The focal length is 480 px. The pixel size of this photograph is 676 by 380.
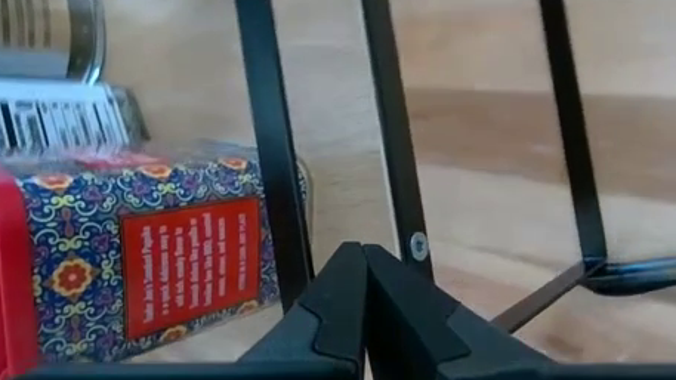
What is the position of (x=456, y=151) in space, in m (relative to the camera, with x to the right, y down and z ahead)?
(0.065, -0.021, 0.270)

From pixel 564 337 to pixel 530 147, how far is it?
0.314 feet

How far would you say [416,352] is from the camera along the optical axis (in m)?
0.066

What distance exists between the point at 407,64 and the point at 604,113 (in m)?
0.109

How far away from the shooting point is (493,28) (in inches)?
9.74

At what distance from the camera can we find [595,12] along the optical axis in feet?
0.707

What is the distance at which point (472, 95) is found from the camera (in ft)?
0.850

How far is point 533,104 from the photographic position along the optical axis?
9.42 inches

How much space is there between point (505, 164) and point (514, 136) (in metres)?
0.015

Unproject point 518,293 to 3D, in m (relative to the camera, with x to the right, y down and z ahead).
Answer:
(0.094, 0.054, 0.256)

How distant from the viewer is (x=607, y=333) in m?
0.230

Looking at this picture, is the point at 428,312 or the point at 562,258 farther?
the point at 562,258

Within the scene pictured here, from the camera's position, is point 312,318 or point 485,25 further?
point 485,25

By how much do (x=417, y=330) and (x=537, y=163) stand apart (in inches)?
7.76

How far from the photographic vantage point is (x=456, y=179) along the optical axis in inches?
10.71

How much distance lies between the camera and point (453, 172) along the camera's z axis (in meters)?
0.273

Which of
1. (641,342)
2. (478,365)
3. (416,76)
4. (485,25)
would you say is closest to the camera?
(478,365)

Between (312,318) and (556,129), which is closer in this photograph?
(312,318)

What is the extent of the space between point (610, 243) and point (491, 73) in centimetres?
9.9

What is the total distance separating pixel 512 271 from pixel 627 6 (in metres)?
0.134

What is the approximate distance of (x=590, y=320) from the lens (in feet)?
0.765

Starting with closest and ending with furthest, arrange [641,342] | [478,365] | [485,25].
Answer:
[478,365], [641,342], [485,25]

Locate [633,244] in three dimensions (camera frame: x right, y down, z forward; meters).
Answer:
(0.130, 0.024, 0.217)
